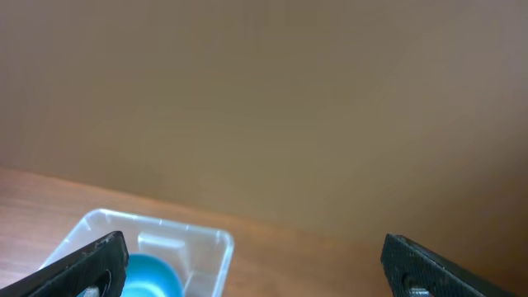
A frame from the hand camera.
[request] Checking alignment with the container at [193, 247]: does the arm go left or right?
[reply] Left.
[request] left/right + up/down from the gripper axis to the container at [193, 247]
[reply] Left 127mm; down 300mm.
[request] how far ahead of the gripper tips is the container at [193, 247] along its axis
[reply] 298mm.
